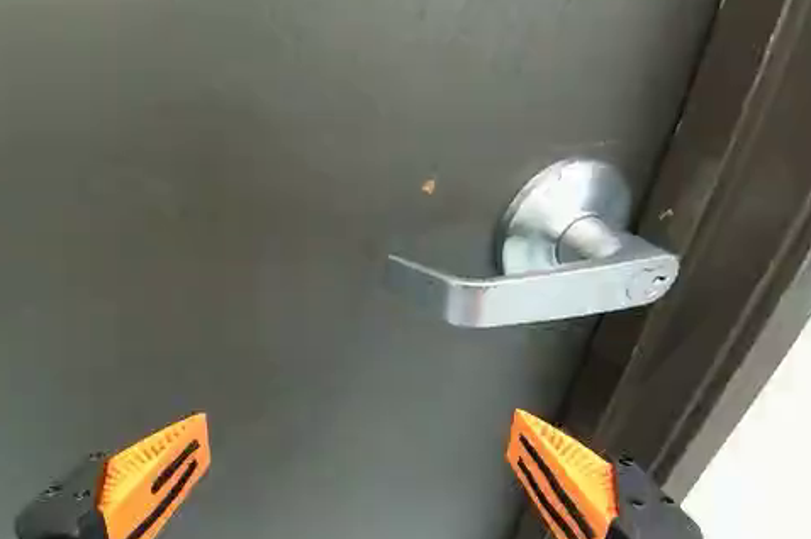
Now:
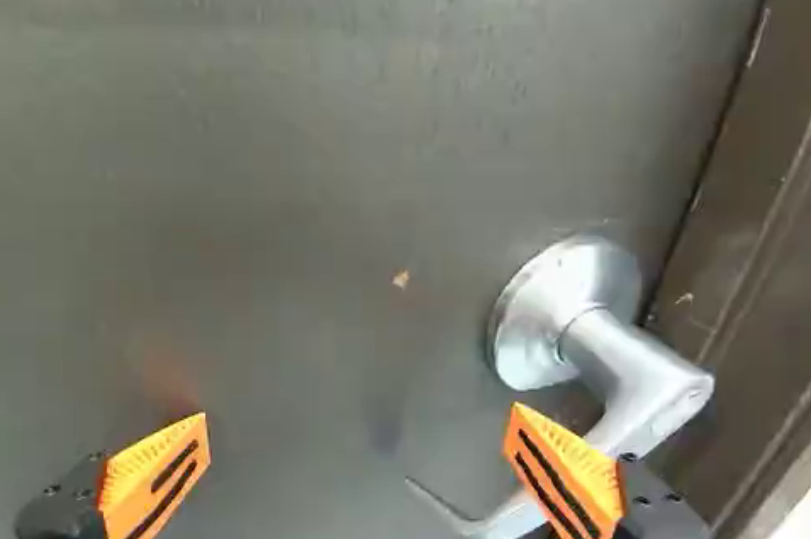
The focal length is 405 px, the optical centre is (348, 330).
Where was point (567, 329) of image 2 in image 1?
[563, 235]
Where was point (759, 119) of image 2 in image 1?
[729, 52]
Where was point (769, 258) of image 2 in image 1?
[735, 170]
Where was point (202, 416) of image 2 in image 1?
moved
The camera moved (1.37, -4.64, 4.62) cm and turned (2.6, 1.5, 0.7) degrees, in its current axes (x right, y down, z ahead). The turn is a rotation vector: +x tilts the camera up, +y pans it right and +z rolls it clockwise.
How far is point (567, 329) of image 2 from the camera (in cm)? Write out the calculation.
In image 1: (563, 235)
Lens distortion: small
With the camera's turn undone = (563, 235) rotated by (-2.6, -1.5, -0.7) degrees = (547, 253)
Shift in y = 253 - 329 = -76 px
Pixels from centre = 253 - 330 = -77 px
Depth = (focal length * move down - pixels from centre * move ahead) / shift = (405 * (-4.64) - (-77) * 4.62) / (-76) = (-1879.2 - (-355.74)) / (-76) = -1523.46 / (-76) = 20.0 cm
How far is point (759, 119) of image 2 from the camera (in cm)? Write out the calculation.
In image 1: (729, 52)
Lens distortion: too large to triangulate
Depth by eye ≈ 17.0 cm
